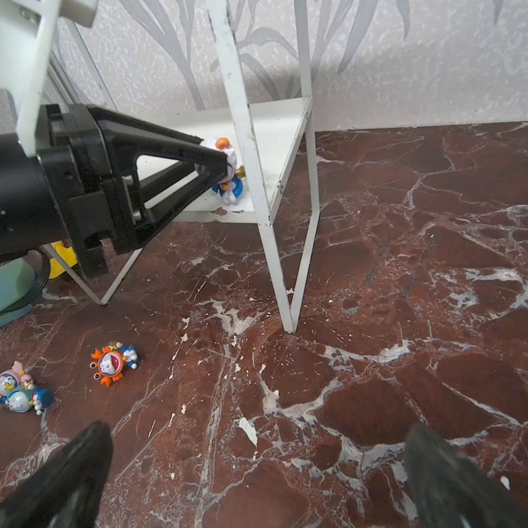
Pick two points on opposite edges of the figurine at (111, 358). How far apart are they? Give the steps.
Actual span ≈ 3.8 cm
Endpoints: (104, 347), (122, 376)
Span in pixels = √((122 − 104)² + (376 − 347)²) = 34 px
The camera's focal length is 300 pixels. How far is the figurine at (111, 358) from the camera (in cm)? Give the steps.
Depth = focal length × actual span ÷ span in pixels = 300 × 3.8 ÷ 34 = 33.5 cm
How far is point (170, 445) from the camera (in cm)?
29.2
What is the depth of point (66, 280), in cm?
49.8
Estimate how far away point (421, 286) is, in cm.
34.1
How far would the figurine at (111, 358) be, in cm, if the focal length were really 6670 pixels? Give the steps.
Depth = focal length × actual span ÷ span in pixels = 6670 × 3.8 ÷ 34 = 745.5 cm
